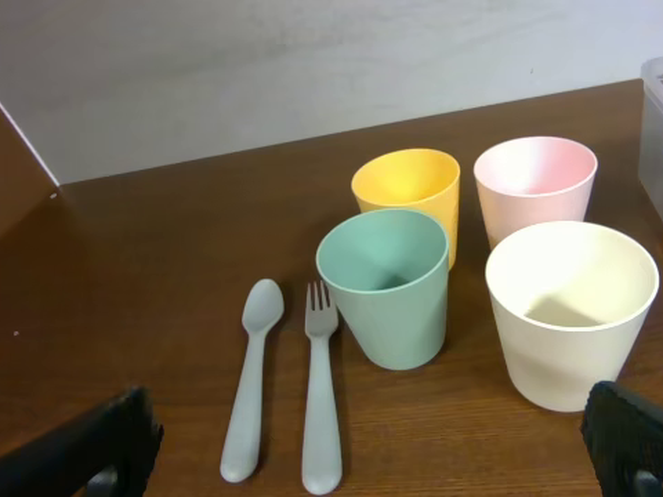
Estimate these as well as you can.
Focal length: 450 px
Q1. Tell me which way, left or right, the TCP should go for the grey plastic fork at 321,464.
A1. left

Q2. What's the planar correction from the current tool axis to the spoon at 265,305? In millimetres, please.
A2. left by 87, then down by 125

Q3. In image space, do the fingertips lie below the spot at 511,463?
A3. no

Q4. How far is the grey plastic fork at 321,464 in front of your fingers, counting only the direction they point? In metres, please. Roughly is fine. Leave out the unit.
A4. 0.10

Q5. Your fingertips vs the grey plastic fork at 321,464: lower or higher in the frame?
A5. higher

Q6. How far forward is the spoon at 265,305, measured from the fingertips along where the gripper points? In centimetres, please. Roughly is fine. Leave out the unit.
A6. 23

